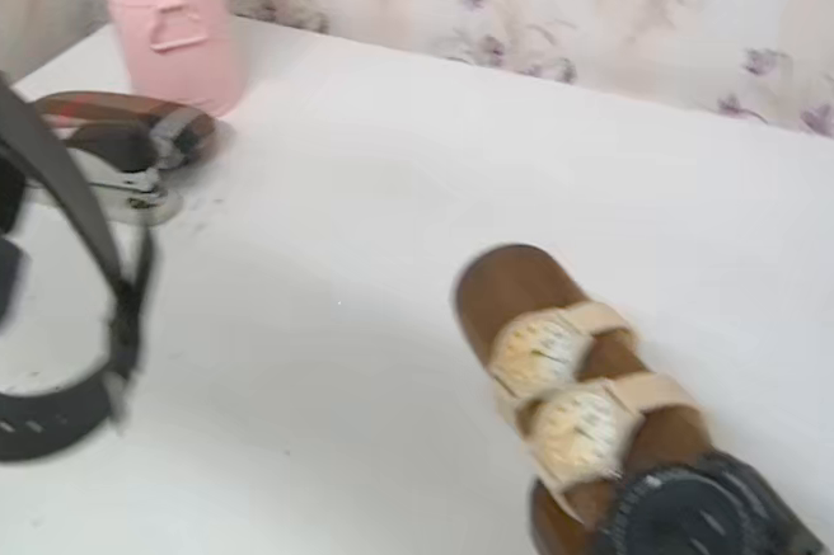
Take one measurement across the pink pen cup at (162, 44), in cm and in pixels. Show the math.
True size: about 8.3 cm
Edge pixels: (122, 53), (231, 30)
Size in pixels = sqrt((231 - 122)^2 + (53 - 30)^2) = 111 px
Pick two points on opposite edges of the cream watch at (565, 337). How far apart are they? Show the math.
True size: about 5.4 cm
Edge pixels: (495, 381), (610, 309)
Size in pixels = sqrt((610 - 495)^2 + (381 - 309)^2) = 136 px
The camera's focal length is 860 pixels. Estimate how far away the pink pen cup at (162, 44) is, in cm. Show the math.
Distance = focal length * true size / size in pixels = 860 * 8.3 / 111 = 64.3 cm
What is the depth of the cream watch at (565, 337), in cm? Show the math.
Distance = focal length * true size / size in pixels = 860 * 5.4 / 136 = 34.1 cm
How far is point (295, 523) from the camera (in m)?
0.391
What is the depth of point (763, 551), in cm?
24.5
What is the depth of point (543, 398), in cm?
32.0
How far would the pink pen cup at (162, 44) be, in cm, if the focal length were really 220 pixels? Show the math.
Distance = focal length * true size / size in pixels = 220 * 8.3 / 111 = 16.5 cm
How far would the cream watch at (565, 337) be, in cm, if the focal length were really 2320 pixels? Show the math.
Distance = focal length * true size / size in pixels = 2320 * 5.4 / 136 = 92.1 cm
